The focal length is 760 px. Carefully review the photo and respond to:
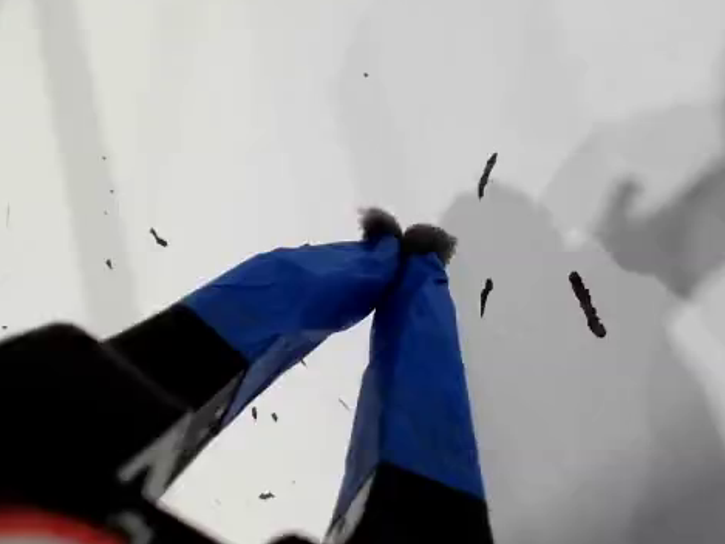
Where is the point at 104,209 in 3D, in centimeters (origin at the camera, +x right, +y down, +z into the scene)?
(-9.6, -2.3, 29.0)

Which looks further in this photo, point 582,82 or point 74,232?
point 74,232

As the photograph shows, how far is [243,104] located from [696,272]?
0.14m

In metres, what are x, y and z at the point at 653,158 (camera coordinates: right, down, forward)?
(0.058, -0.023, 0.151)

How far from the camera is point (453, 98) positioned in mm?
179

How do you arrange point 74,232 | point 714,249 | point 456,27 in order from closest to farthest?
1. point 714,249
2. point 456,27
3. point 74,232

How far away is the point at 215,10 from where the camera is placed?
0.24 metres

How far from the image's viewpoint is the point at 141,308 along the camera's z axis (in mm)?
275

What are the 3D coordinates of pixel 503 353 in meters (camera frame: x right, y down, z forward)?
(0.033, 0.019, 0.177)

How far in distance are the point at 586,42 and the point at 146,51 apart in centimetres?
16.2

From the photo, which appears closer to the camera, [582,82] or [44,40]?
[582,82]

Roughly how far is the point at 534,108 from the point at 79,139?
7.78 inches

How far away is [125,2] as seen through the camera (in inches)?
10.64

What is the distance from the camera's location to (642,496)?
0.16m

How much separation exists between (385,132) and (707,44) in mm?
77

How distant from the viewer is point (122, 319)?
0.930ft

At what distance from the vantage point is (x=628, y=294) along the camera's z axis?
0.515ft

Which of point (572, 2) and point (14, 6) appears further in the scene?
point (14, 6)

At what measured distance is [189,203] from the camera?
253 mm

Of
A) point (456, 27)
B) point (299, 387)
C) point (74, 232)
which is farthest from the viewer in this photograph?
point (74, 232)

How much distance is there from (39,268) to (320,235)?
0.17 metres

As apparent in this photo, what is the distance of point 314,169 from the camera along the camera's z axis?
0.693ft
